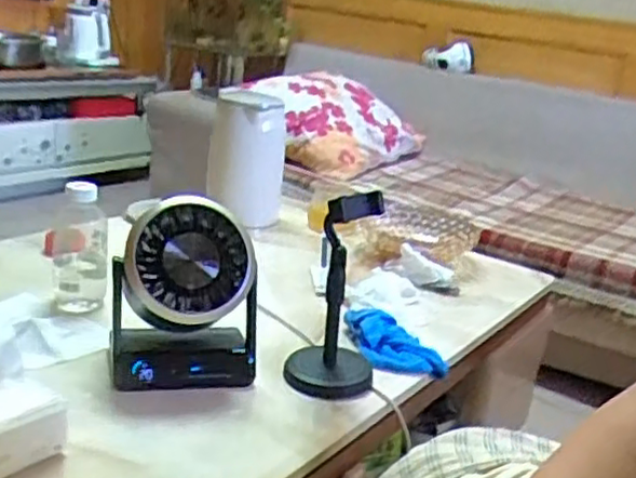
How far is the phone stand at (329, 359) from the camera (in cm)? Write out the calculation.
Edges: (339, 196), (326, 399)
Real span ≈ 24.5 cm
Span in the image = √((339 − 326)² + (399 − 196)²) = 203 px
Focal length ≈ 750 px
Distance = focal length × real span ÷ span in the image = 750 × 24.5 ÷ 203 = 90.5 cm
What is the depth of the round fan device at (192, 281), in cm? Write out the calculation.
Edges: (186, 194), (184, 388)
Real span ≈ 22.3 cm
Span in the image = √((186 − 184)² + (388 − 194)²) = 194 px
Distance = focal length × real span ÷ span in the image = 750 × 22.3 ÷ 194 = 86.2 cm
